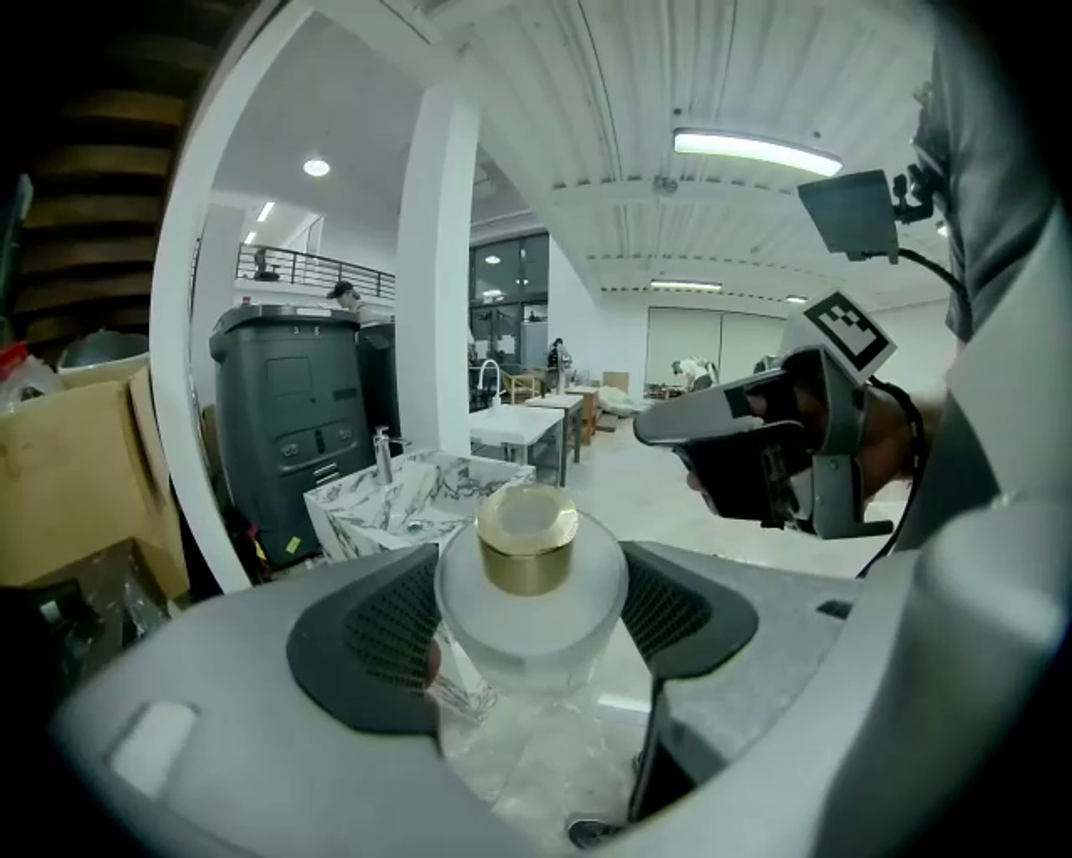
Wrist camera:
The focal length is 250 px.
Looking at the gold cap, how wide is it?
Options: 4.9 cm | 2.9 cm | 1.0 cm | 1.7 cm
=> 2.9 cm
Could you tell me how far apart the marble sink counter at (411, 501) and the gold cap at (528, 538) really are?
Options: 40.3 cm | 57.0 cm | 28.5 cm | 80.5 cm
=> 80.5 cm
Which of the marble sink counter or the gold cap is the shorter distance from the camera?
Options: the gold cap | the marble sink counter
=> the gold cap
